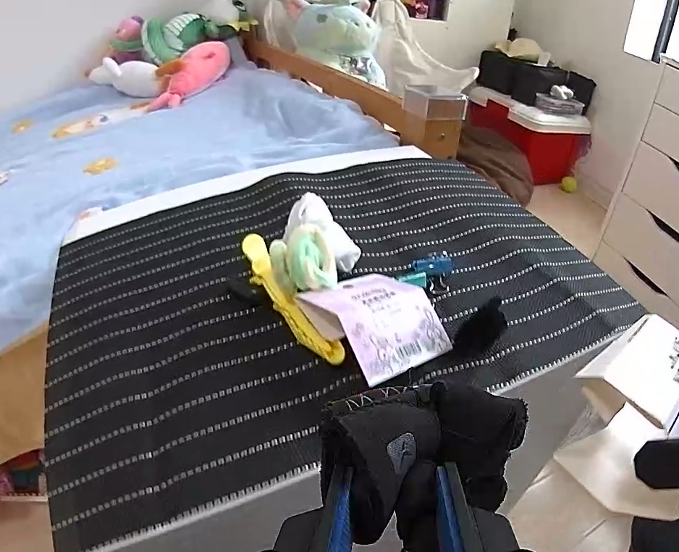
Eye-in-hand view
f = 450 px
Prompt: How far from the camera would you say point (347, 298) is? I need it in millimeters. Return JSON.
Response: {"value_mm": 246}

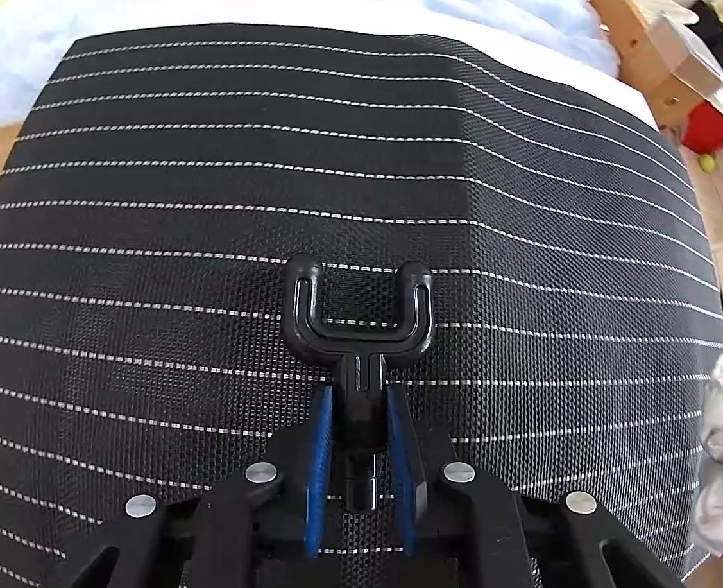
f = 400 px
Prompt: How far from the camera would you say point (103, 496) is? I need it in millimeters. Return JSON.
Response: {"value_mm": 103}

